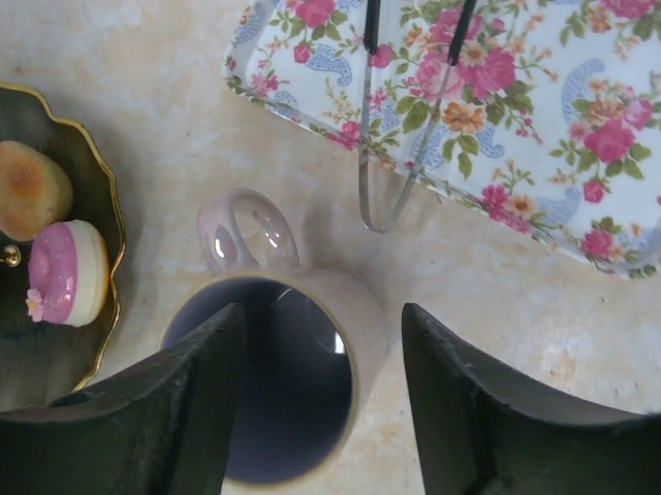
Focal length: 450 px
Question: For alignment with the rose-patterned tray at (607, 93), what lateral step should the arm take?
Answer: 6.5 in to the right

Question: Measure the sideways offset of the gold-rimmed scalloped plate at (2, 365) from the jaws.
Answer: 9.7 in to the left

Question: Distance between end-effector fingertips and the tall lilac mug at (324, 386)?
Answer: about 5.9 in

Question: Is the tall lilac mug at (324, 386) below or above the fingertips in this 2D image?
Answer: below

